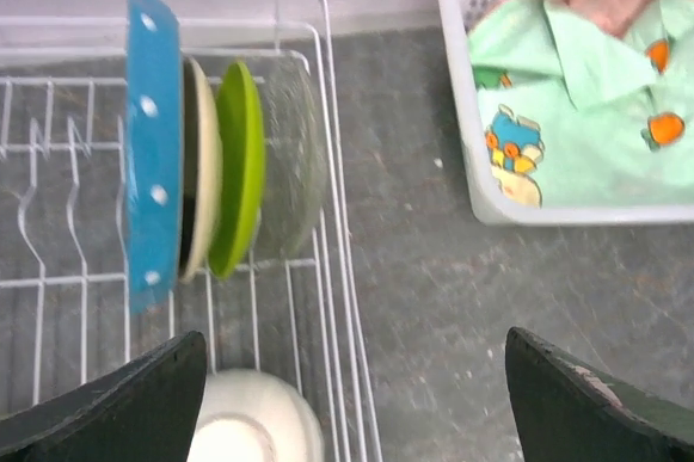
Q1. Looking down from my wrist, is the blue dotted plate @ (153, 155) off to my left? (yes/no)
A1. Yes

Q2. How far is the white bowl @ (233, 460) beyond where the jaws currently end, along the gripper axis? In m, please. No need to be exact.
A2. Estimated 0.03 meters.

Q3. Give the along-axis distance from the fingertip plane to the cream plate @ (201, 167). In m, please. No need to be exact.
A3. Roughly 0.15 meters ahead of the tips.

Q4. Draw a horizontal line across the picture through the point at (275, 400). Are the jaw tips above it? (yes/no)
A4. Yes.

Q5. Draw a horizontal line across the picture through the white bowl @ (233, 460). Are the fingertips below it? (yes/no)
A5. No.

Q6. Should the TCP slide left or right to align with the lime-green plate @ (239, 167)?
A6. Looks like left.

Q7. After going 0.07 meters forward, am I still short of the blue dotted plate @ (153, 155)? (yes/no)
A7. Yes

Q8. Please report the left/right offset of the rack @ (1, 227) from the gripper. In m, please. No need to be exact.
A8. 0.28 meters to the left, roughly.

